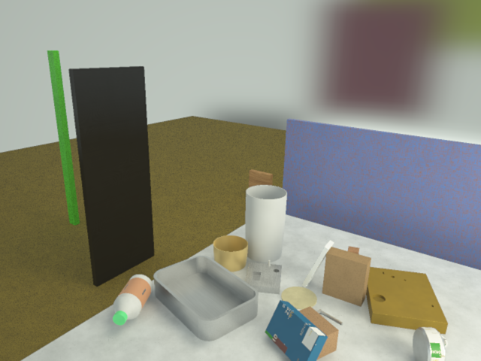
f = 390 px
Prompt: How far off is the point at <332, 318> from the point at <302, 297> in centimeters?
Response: 10.4

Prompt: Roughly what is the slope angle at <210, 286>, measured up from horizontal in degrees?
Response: 0

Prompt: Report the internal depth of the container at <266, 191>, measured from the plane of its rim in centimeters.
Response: 20.7

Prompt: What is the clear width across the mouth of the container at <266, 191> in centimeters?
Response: 12.1

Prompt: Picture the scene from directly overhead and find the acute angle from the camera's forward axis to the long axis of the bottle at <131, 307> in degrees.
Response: 7

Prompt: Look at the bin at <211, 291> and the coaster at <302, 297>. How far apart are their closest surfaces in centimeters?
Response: 7.8

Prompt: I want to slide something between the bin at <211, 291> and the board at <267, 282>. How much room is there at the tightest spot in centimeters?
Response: 2.6

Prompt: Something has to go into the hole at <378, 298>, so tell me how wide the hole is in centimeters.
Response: 3.3

